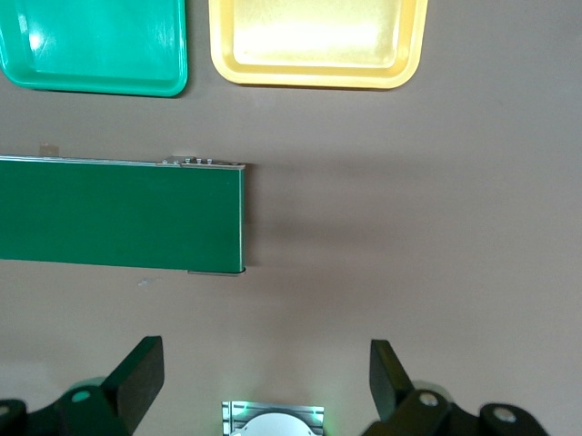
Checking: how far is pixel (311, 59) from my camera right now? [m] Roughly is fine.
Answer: Around 0.47 m.
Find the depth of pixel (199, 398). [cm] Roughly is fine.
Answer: Its depth is about 68 cm.
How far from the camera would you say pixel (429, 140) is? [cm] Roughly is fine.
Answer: About 50 cm.
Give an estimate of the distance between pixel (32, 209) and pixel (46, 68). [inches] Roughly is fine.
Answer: About 8 in, straight-line.
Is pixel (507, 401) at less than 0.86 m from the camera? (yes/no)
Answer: Yes
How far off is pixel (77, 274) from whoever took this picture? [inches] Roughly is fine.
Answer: Pixel (77, 274) sits about 24 in away.
